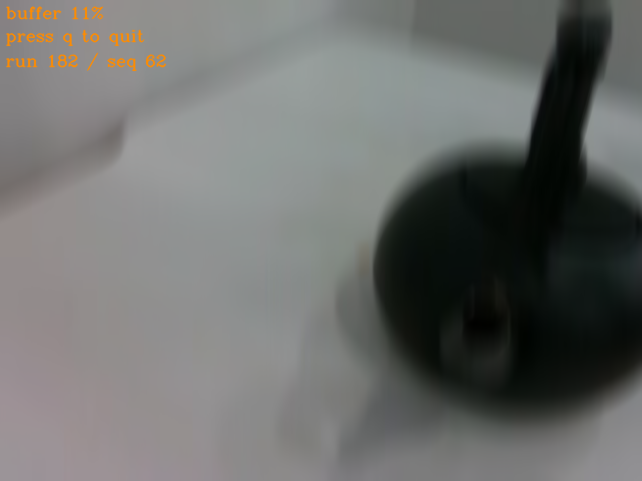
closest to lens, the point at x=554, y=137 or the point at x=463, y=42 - The point at x=554, y=137
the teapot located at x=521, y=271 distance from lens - 22.5 centimeters
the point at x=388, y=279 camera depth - 26.9 centimeters
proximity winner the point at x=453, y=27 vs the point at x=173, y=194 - The point at x=173, y=194
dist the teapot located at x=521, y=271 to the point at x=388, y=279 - 6.2 centimeters
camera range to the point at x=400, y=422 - 26.2 centimeters
